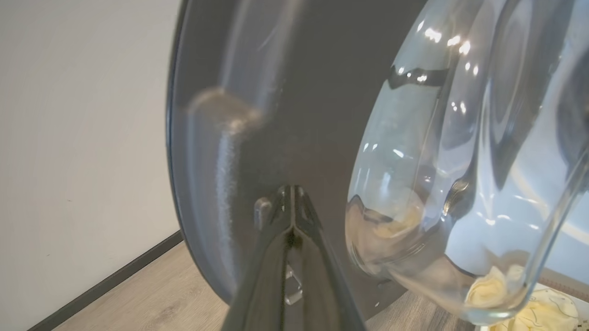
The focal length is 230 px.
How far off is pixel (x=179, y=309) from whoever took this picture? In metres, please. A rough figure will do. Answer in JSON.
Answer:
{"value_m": 0.58}
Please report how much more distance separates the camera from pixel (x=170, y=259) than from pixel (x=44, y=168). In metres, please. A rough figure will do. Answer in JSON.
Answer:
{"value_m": 0.28}
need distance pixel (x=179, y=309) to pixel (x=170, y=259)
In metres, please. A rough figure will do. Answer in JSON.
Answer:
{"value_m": 0.16}
